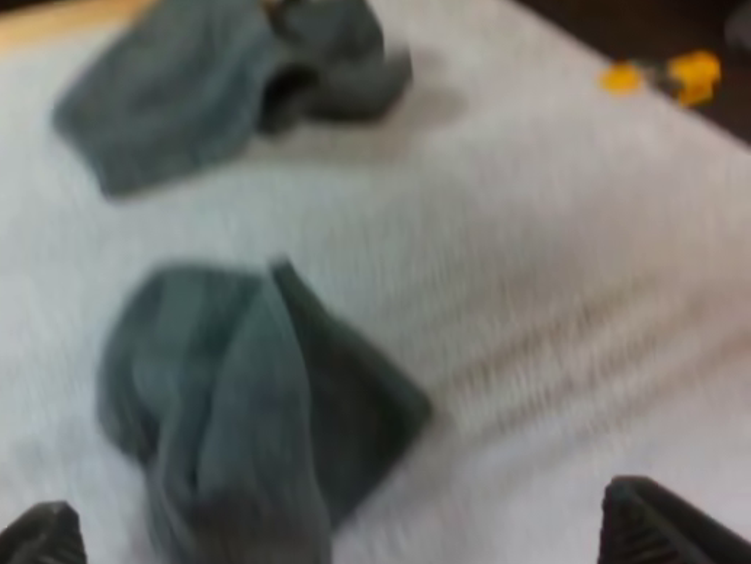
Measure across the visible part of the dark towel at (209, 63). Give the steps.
Real span ≈ 25.9 cm
Edges: (55, 110), (372, 14)
Span in pixels = √((372 - 55)² + (110 - 14)²) = 331 px
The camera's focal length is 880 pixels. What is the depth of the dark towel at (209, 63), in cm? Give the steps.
Distance = focal length × real span / span in pixels = 880 × 25.9 / 331 = 68.9 cm
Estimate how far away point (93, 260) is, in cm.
56.2
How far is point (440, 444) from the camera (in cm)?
48.3
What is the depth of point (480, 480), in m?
0.47
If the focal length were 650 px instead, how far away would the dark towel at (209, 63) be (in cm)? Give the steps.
Distance = focal length × real span / span in pixels = 650 × 25.9 / 331 = 50.9 cm
